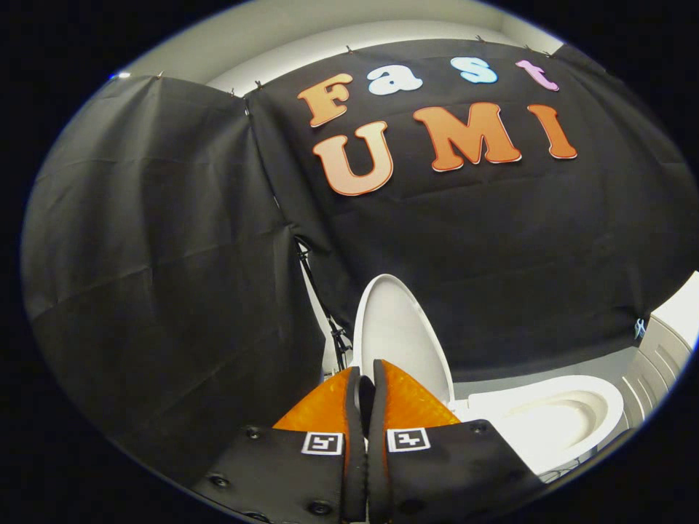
How far from the camera would you say the booth wall near <475, 247> is (millimeters)? Return JSON.
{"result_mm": 878}

Can you tell how far point <312, 343> is from the camera (millimeters)? Return JSON.
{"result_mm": 1054}

Distance of point <411, 220> from the lens (millimeters)? Return JSON.
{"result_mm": 954}

